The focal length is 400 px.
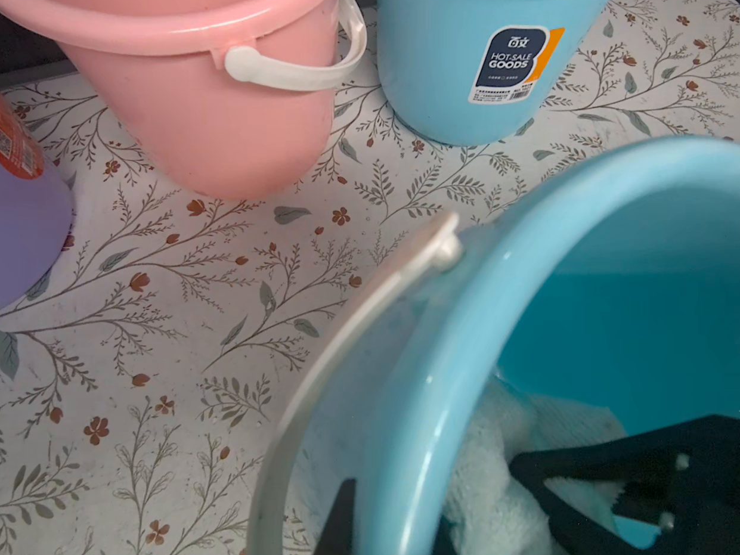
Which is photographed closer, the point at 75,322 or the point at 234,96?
the point at 234,96

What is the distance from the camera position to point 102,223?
1.130 ft

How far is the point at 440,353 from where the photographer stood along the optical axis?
0.07m

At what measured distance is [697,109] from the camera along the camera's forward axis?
0.43 metres

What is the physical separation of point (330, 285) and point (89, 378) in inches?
7.33

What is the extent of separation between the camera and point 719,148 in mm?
94

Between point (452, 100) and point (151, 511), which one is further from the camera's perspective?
point (452, 100)

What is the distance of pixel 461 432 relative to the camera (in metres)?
0.07

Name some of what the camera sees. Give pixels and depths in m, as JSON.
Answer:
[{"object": "white cloth", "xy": [489, 503], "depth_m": 0.132}]

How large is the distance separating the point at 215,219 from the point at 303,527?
237 millimetres

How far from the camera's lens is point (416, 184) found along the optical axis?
37.6 cm

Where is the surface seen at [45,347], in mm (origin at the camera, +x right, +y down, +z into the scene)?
(-241, 49, 306)

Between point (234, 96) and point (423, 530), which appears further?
point (234, 96)

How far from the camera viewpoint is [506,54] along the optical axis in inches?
11.07

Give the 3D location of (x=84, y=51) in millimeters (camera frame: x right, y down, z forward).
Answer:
(-143, -106, 203)

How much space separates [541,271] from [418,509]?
0.04 metres

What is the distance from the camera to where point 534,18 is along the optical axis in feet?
0.84

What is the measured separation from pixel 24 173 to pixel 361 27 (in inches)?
9.95
